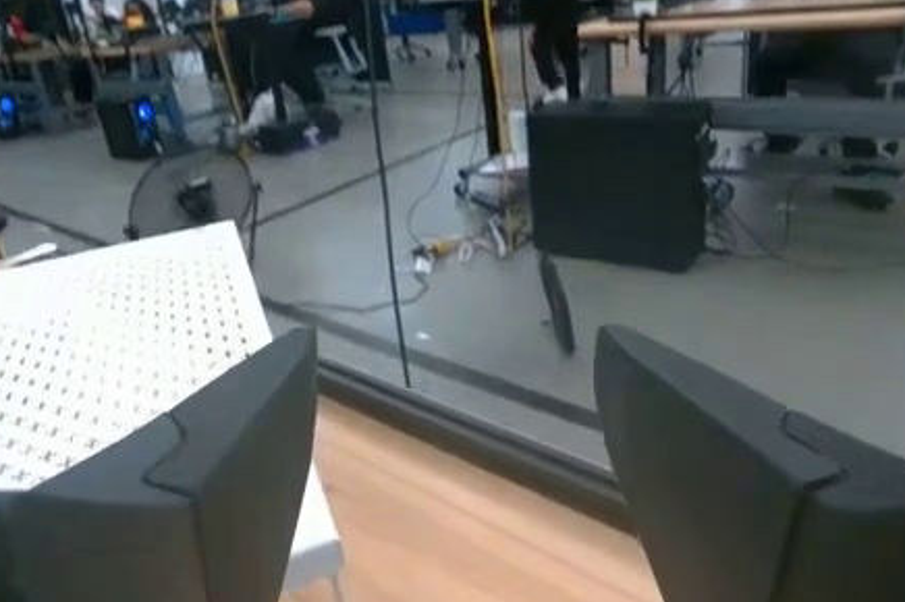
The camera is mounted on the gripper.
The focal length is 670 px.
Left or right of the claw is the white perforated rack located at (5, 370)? left
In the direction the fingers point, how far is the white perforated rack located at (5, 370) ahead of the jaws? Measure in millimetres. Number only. 177
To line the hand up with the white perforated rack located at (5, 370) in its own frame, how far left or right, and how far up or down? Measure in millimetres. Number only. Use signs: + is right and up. (-197, -113)
